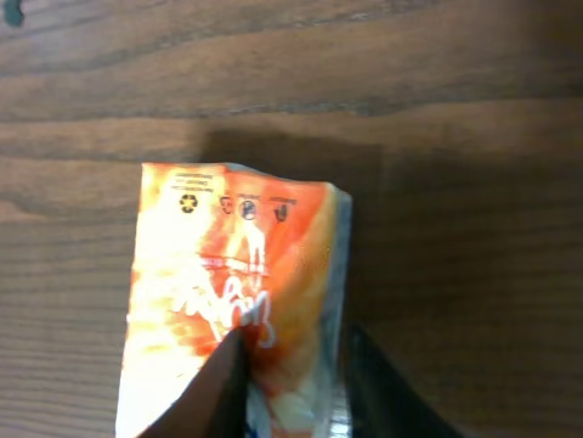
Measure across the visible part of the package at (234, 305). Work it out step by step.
Physical size: about 5.2 cm
Edge pixels: (131, 296), (340, 315)
Size in pixels = sqrt((340 - 131)^2 + (315 - 296)^2) = 210 px
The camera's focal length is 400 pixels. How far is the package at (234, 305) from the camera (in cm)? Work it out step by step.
Depth = focal length * physical size / size in pixels = 400 * 5.2 / 210 = 9.9 cm
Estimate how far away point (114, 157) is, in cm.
13.3
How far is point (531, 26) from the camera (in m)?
0.093
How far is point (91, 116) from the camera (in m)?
0.136
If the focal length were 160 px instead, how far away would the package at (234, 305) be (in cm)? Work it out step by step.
Depth = focal length * physical size / size in pixels = 160 * 5.2 / 210 = 4.0 cm
